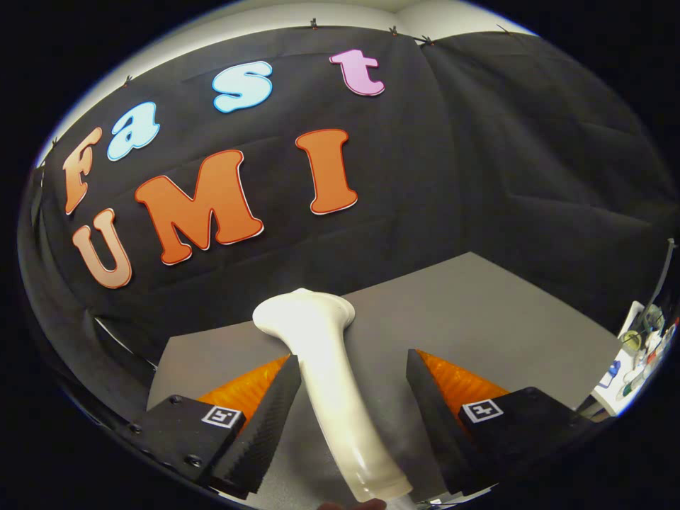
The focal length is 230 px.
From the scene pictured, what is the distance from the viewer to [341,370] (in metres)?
0.174

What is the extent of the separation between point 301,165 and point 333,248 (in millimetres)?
381

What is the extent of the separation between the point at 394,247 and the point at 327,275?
32.3cm

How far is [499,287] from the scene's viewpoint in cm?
28.0

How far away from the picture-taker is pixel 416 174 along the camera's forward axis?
2.954 feet

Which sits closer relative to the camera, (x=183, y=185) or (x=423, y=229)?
(x=183, y=185)

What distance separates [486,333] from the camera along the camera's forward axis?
8.56 inches

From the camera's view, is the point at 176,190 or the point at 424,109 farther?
the point at 424,109

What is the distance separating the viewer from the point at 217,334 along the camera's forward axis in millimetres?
302

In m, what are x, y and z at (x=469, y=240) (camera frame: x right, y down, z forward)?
(0.679, -0.094, 1.084)

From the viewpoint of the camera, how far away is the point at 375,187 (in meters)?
0.867

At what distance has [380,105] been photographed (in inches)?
29.23

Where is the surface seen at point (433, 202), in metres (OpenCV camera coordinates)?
(0.424, -0.277, 0.975)

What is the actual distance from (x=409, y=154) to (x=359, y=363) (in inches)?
36.31

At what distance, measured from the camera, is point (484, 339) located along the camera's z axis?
21.0 centimetres

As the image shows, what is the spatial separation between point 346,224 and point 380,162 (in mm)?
313

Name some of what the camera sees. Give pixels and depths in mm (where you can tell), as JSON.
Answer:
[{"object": "white garment steamer", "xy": [325, 368], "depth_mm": 174}, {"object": "black cloth wall", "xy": [495, 177], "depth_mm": 813}, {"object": "thin dark pole", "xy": [661, 276]}]

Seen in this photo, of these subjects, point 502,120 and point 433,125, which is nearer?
point 502,120
